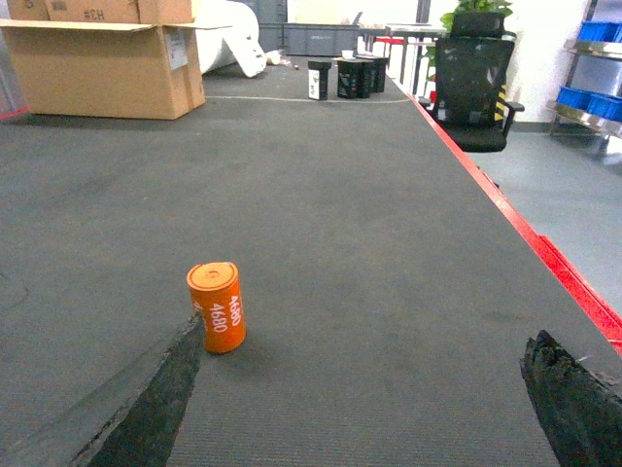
please estimate depth for point column 301, row 140
I need it in millimetres. Use a full sentence.
The picture puts point column 301, row 140 at a depth of 987 mm.

please estimate depth for point column 0, row 90
I need it in millimetres. Use a full sentence.
The picture puts point column 0, row 90 at a depth of 1162 mm.

please estimate depth for point column 365, row 313
I need it in millimetres. Use a full sentence.
The picture puts point column 365, row 313 at a depth of 427 mm.

please estimate depth for point column 183, row 72
I need it in millimetres. Use a full sentence.
The picture puts point column 183, row 72 at a depth of 1150 mm.

please estimate depth for point column 557, row 279
I need it in millimetres. Use a full sentence.
The picture puts point column 557, row 279 at a depth of 493 mm.

please estimate depth for point column 403, row 168
I need it in millimetres. Use a full sentence.
The picture puts point column 403, row 168 at a depth of 841 mm.

